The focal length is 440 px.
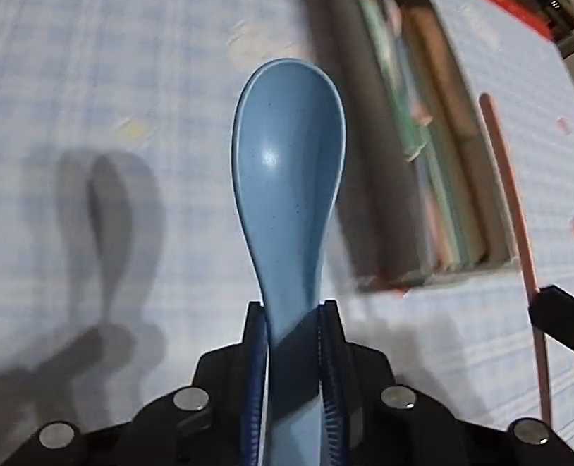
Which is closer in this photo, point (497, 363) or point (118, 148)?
point (118, 148)

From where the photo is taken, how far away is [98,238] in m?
0.18

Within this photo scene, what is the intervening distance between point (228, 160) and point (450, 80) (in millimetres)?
191

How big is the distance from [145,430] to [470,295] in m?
0.26

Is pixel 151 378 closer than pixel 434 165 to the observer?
Yes

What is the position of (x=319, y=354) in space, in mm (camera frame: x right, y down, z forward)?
(8, 32, 111)

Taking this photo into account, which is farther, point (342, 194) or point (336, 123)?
point (342, 194)

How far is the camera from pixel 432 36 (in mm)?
316

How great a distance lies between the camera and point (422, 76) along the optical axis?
321mm

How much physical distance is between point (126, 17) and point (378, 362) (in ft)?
0.75

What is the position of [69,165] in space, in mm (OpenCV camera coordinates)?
(-101, -30, 182)

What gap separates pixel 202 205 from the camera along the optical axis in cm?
20.9

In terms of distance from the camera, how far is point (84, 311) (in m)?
0.17

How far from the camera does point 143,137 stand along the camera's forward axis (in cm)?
20.4

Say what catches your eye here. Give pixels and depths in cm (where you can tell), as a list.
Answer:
- blue spoon (290, 180): 12.9 cm
- tray (346, 96)
- chopstick (507, 187)

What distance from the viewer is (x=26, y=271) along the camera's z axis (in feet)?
0.53

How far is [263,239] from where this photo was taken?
0.409 ft

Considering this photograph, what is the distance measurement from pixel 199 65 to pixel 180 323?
14.4 cm
